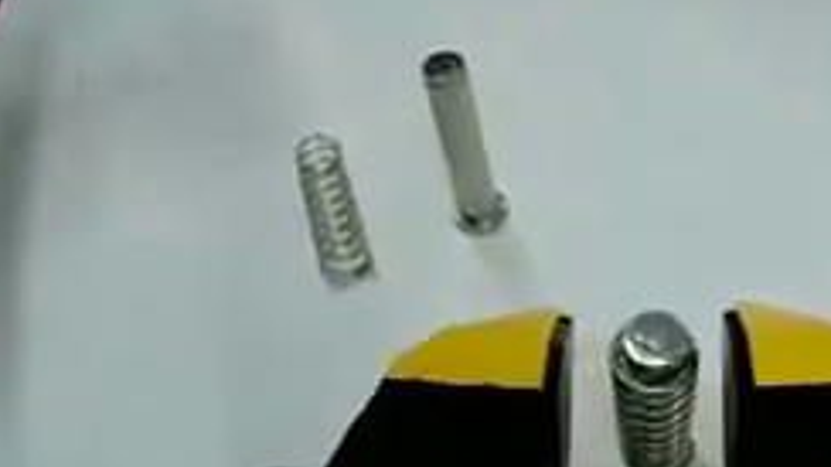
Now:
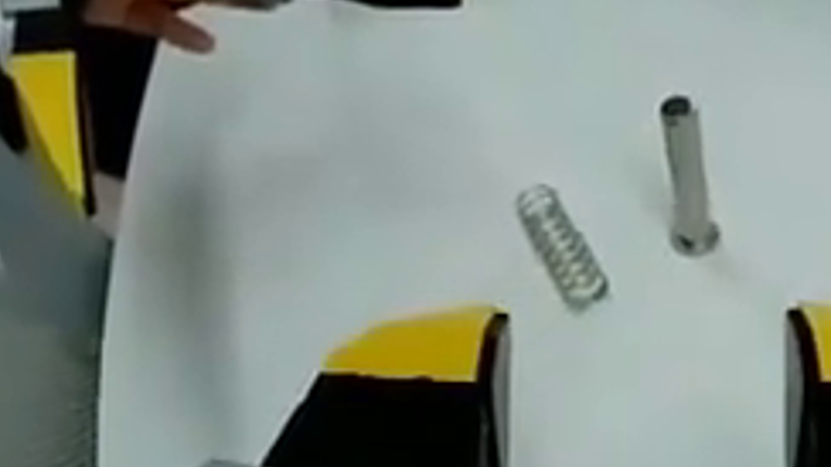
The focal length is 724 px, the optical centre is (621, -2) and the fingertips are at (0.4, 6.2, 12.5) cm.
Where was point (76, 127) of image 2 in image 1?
out of view
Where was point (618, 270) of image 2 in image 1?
[384, 245]
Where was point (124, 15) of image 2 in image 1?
out of view
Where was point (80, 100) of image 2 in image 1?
out of view
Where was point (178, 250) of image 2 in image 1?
out of view
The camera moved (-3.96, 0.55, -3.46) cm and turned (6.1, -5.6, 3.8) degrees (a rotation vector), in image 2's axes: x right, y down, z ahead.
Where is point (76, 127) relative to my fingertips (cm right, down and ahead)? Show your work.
In image 1: out of view, so can't triangulate
Estimated depth: about 15.0 cm
Right of the camera: about -14.5 cm
Down from the camera: about 3.5 cm
Offset = (right, down, depth) - fingertips = (-14.5, 3.5, 15.0) - (0.4, 6.2, 12.5) = (-14.9, -2.7, 2.5) cm
Between the fingers? no
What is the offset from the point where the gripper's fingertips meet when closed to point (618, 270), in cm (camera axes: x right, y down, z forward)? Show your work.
In image 1: (384, 245)
Lens distortion: too large to triangulate
Estimated depth: about 22.9 cm
Right of the camera: about -0.1 cm
Down from the camera: about 9.1 cm
Offset = (right, down, depth) - fingertips = (-0.1, 9.1, 22.9) - (0.4, 6.2, 12.5) = (-0.5, 2.9, 10.4) cm
Between the fingers? no
